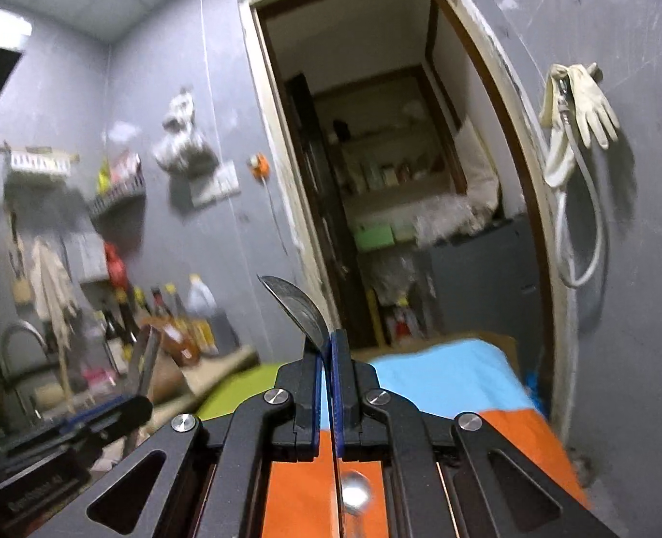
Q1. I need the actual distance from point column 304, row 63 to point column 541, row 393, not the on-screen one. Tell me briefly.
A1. approx 234cm

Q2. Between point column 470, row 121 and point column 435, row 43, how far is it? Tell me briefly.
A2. Approximately 59cm.

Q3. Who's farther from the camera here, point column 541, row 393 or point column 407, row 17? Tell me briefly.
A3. point column 407, row 17

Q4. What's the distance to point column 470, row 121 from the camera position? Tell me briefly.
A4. Around 131cm.

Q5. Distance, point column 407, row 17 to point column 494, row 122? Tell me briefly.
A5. Just about 101cm.

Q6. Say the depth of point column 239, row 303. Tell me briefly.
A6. Somewhere near 86cm.

